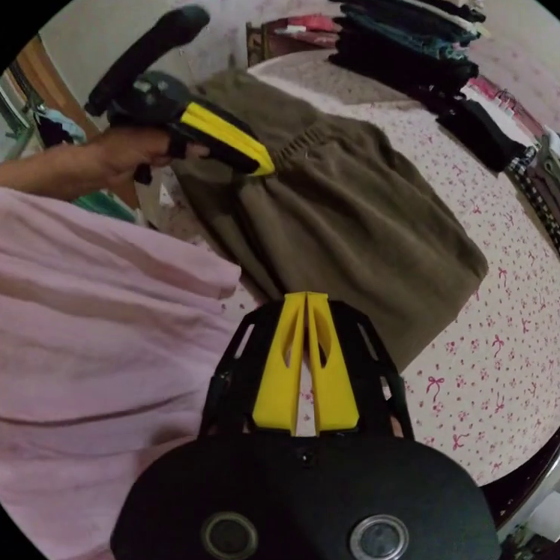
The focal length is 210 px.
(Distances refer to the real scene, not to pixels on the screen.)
* **point (x=385, y=281) ↔ point (x=345, y=376) distance:** 20.0 centimeters
* **depth of point (x=325, y=236):** 26.0 centimeters
* **distance between point (x=220, y=196) and point (x=426, y=252):** 30.0 centimeters
* **estimated depth of point (x=220, y=196):** 29.3 centimeters
* **more distant: point (x=248, y=405) or point (x=414, y=358):** point (x=414, y=358)
* **point (x=345, y=376) vs point (x=426, y=252) farther:** point (x=426, y=252)
* **point (x=385, y=281) depth value:** 23.5 centimeters
